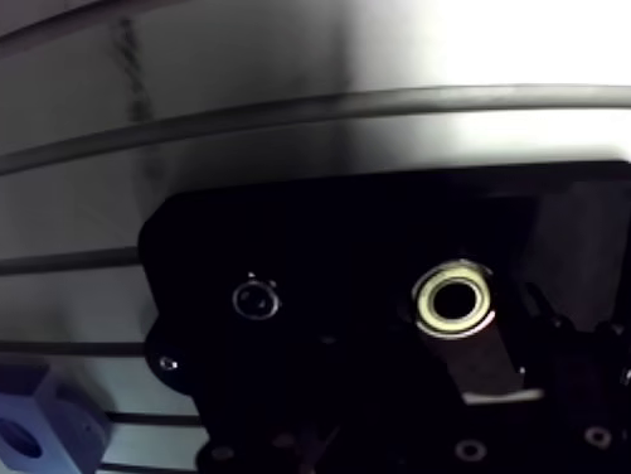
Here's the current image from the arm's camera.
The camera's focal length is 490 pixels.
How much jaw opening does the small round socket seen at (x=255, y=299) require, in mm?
about 17 mm
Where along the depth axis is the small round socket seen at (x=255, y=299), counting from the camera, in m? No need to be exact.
about 0.18 m
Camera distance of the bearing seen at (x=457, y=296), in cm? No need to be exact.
about 18 cm
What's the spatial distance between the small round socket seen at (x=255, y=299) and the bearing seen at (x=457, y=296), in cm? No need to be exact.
about 8 cm
